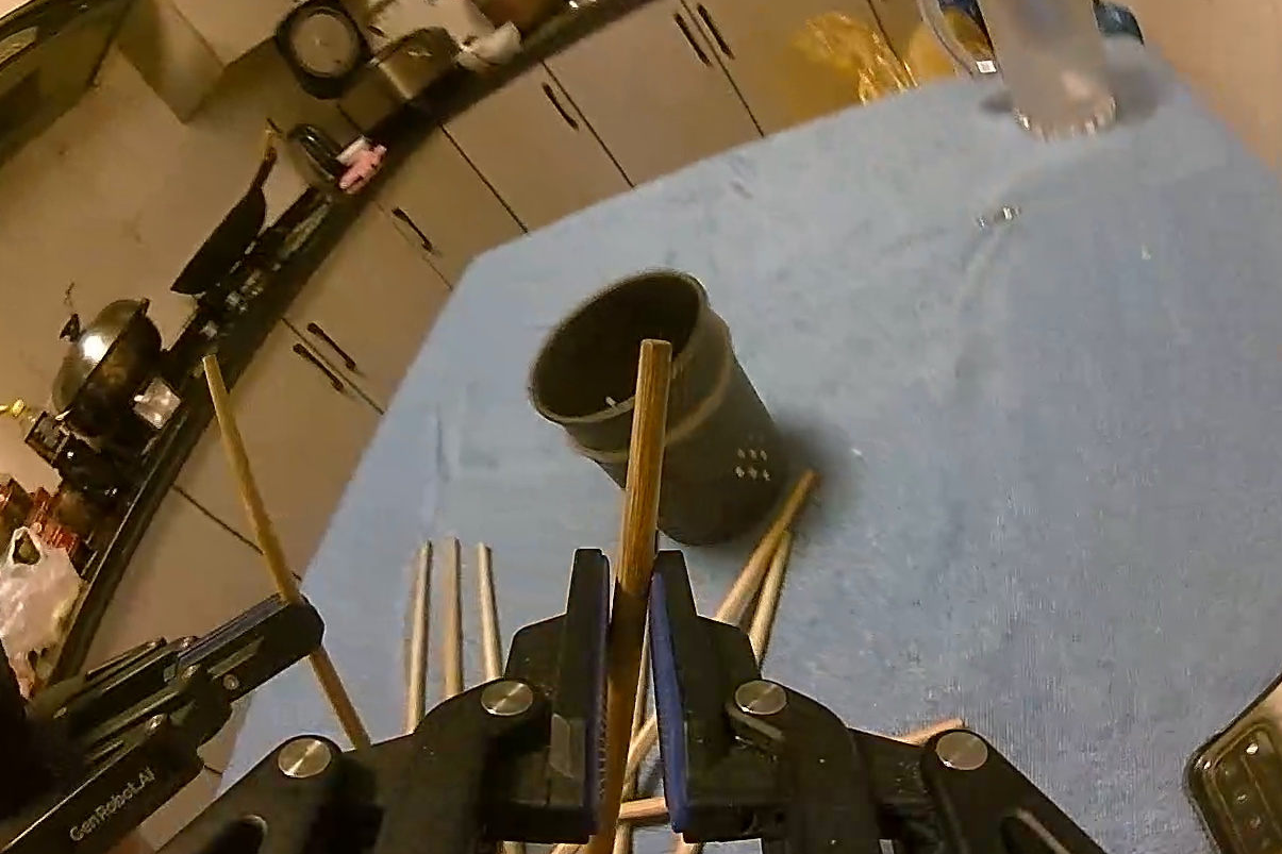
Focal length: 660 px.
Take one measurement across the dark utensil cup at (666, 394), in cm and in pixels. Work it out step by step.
Actual size ≈ 12.1 cm
Endpoints: (579, 307), (771, 500)
Size in pixels = sqrt((771 - 579)^2 + (500 - 307)^2) = 272 px
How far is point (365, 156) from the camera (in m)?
1.522
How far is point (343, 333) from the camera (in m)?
1.239
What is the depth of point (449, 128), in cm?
158.9
